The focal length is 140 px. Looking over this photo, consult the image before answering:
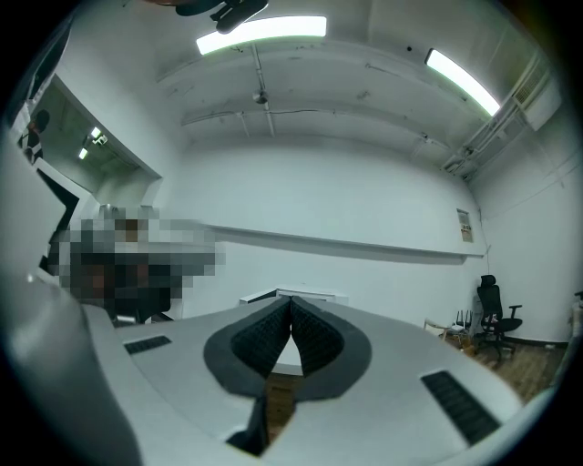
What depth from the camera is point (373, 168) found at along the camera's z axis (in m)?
1.508

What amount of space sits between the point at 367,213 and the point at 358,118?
1.228m

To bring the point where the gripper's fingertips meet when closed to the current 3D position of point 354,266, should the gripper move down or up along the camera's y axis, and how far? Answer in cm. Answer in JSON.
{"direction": "down", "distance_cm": 31.6}

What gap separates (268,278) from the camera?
1.384 metres

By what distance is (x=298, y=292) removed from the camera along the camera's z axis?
0.690 metres

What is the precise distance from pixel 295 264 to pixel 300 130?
1.778 metres

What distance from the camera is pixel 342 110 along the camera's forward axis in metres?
1.285

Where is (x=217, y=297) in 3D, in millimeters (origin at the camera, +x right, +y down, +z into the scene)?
(-844, 741, 1353)

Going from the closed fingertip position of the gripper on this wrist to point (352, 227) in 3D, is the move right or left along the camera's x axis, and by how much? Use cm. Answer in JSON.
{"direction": "right", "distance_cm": 61.5}

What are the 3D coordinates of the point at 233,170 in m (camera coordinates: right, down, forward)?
(-0.755, -0.788, 1.612)

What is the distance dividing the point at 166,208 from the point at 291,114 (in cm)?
214.4

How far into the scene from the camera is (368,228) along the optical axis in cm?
131.2

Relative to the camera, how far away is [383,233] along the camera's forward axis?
1.289 metres

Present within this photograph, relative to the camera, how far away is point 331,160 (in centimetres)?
156.5

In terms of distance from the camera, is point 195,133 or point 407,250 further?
point 195,133

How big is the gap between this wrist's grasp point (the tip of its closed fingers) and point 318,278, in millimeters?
1351

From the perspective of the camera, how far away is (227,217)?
4.732 feet

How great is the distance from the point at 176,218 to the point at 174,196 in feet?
1.304

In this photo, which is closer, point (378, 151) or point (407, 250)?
point (407, 250)

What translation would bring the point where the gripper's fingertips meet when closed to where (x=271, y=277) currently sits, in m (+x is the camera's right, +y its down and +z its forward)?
(-0.214, 0.425, 1.282)

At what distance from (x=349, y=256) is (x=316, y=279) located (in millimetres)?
432

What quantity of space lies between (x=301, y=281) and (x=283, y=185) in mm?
1065

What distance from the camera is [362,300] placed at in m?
1.262

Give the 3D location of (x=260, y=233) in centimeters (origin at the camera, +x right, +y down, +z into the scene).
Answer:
(-35.9, 2.1, 151.4)
